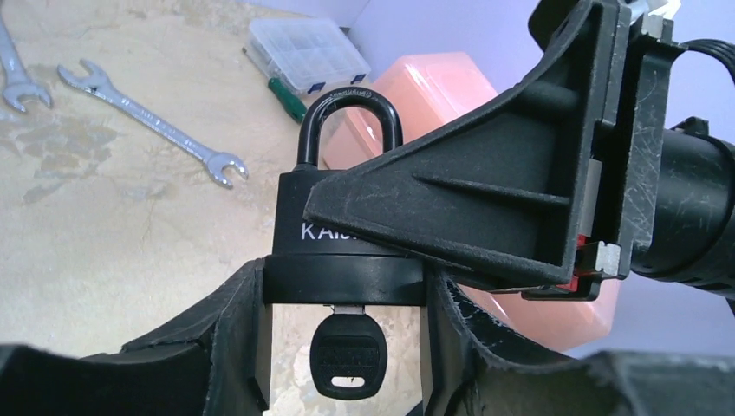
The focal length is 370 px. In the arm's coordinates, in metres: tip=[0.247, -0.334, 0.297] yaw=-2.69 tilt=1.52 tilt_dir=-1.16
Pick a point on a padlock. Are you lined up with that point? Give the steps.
Padlock: at (328, 269)
Going straight down, the gripper lands at: (353, 272)
Error right in the image ≈ -0.019 m
Error up in the image ≈ -0.012 m
Image right, in the arm's axes = (cos(yaw), sin(yaw)) = (cos(-2.69), sin(-2.69)) = (-0.900, -0.436)
Image up, in the arm's axes = (-sin(yaw), cos(yaw)) = (0.436, -0.900)
Move = error right × image right + error up × image up = -0.019 × (-0.900, -0.436) + (-0.012) × (0.436, -0.900) = (0.012, 0.019) m
Target = tip + move = (0.247, -0.334) + (0.012, 0.019) = (0.259, -0.315) m
Distance to move = √(0.012² + 0.019²) = 0.022 m
Lined up (within 0.02 m)? 0.022 ≥ 0.02, so no
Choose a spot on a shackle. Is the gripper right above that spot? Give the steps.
Shackle: at (345, 97)
Going straight down, the gripper lands at: (353, 272)
Error right in the image ≈ -0.025 m
Error up in the image ≈ 0.060 m
Image right, in the arm's axes = (cos(yaw), sin(yaw)) = (cos(-2.69), sin(-2.69)) = (-0.900, -0.436)
Image up, in the arm's axes = (-sin(yaw), cos(yaw)) = (0.436, -0.900)
Move = error right × image right + error up × image up = -0.025 × (-0.900, -0.436) + 0.060 × (0.436, -0.900) = (0.049, -0.043) m
Target = tip + move = (0.247, -0.334) + (0.049, -0.043) = (0.296, -0.377) m
Distance to move = √(0.049² + (-0.043)²) = 0.065 m
Lined up (within 0.02 m)? 0.065 ≥ 0.02, so no
